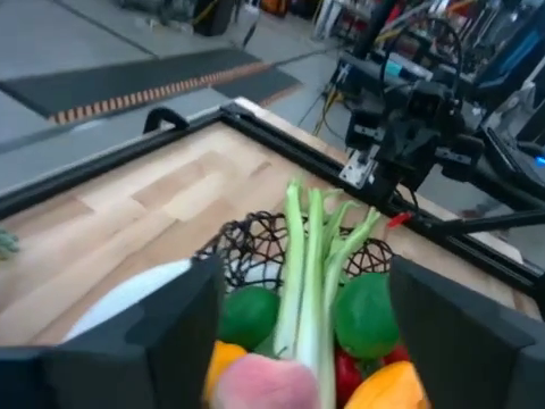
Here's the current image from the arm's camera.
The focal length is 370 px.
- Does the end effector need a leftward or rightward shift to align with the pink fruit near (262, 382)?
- Left
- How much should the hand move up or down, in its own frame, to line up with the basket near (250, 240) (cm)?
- Down by 10.6 centimetres
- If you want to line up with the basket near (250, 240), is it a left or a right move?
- Left
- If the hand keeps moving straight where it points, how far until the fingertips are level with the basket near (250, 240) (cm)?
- Approx. 25.1 centimetres
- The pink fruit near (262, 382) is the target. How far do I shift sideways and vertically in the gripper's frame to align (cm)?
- Left by 1.8 centimetres, then down by 13.8 centimetres
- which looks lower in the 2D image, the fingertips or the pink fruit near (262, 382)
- The pink fruit near (262, 382)
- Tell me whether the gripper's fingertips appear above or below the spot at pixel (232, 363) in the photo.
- Above
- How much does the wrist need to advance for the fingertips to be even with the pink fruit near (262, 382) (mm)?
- Approx. 94 millimetres
